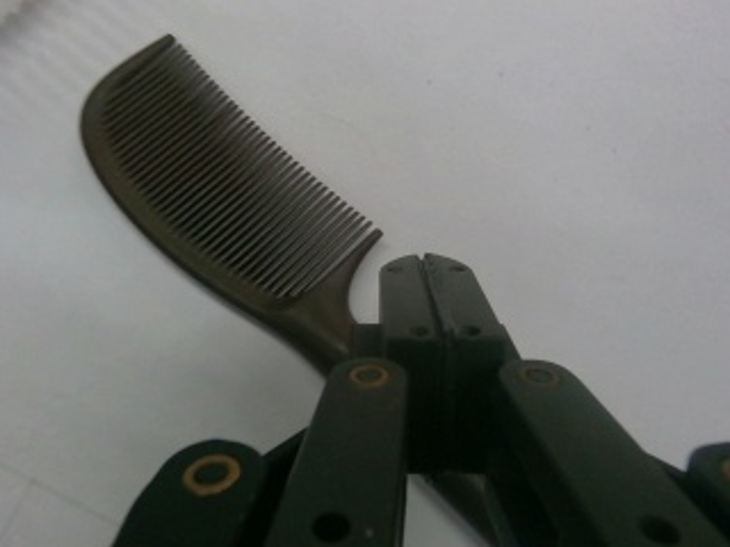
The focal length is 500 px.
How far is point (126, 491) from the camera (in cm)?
14.9
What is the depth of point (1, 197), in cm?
16.2
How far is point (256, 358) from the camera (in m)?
0.16
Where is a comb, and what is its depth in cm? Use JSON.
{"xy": [233, 210], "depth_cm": 16.0}
